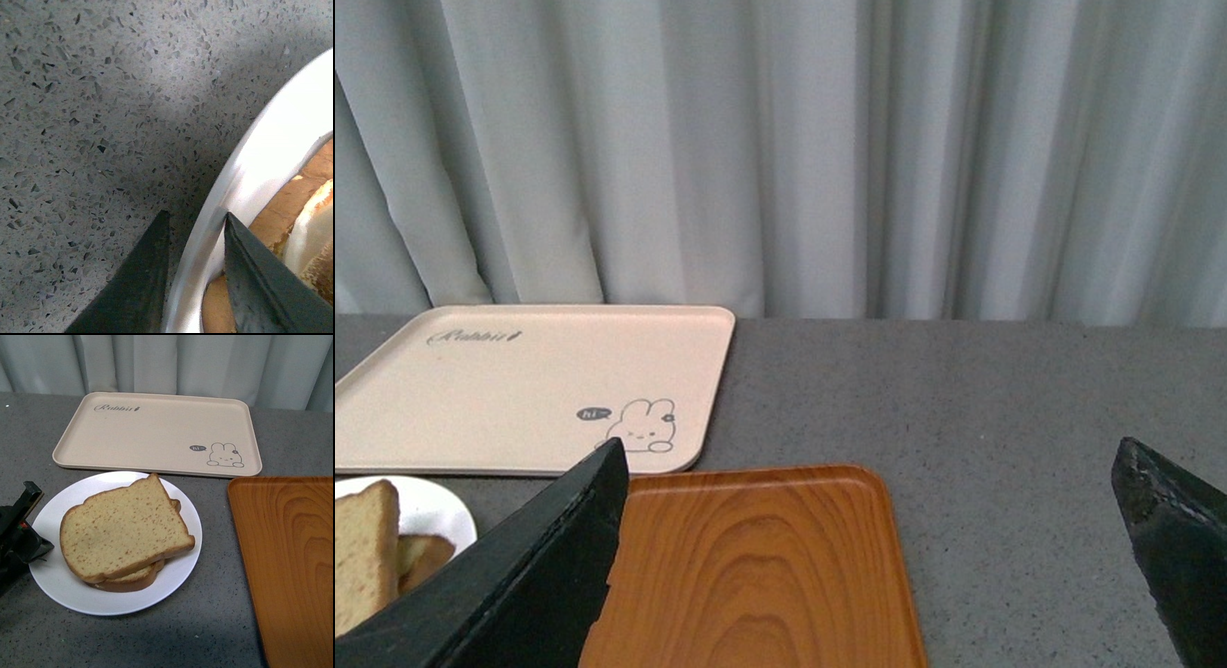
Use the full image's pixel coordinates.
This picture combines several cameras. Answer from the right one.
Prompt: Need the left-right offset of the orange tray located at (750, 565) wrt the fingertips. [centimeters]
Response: left 5.0 cm

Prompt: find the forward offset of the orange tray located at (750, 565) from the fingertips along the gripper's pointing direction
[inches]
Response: 7.5 in

